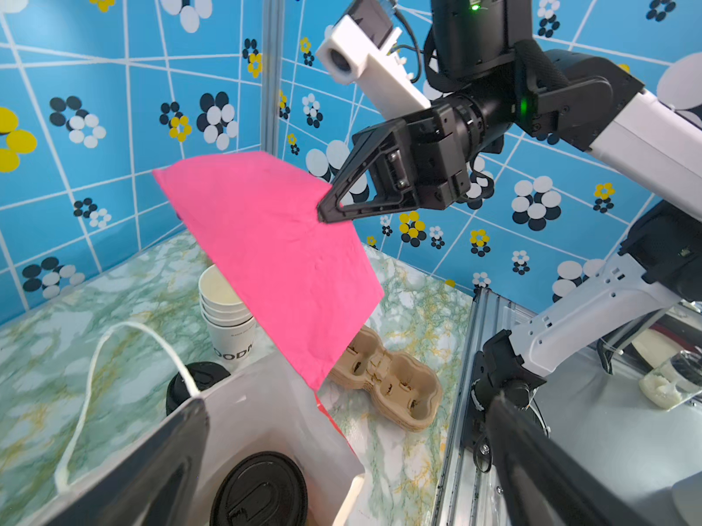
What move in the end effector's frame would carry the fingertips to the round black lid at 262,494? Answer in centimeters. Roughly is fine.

left: 8 cm, then down: 23 cm, then forward: 9 cm

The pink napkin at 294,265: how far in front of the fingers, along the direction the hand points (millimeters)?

~125 mm

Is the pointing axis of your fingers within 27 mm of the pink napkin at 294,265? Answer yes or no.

no

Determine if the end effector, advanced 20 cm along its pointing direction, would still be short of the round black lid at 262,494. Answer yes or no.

no

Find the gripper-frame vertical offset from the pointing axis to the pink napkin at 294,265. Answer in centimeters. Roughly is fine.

down: 2 cm

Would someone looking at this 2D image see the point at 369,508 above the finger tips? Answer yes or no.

no

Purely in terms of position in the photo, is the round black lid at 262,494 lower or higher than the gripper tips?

lower

